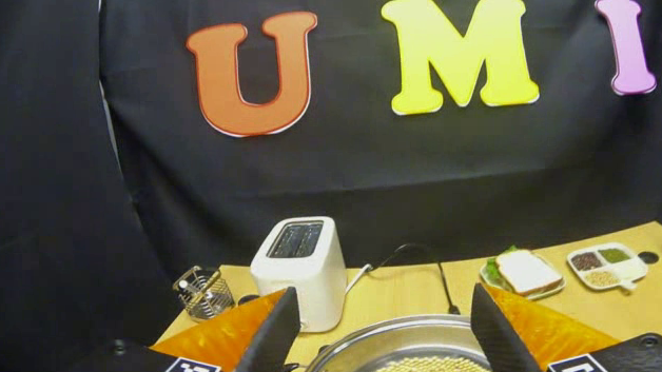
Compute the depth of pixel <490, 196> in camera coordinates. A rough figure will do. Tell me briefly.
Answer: 0.68 meters or so.
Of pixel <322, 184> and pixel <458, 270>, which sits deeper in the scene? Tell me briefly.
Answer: Farther: pixel <322, 184>
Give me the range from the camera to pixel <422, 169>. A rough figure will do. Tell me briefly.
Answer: Looks like 0.68 meters.
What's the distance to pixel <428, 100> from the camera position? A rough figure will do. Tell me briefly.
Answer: About 0.64 meters.
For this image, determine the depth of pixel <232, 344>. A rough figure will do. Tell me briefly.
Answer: Close to 0.10 meters.
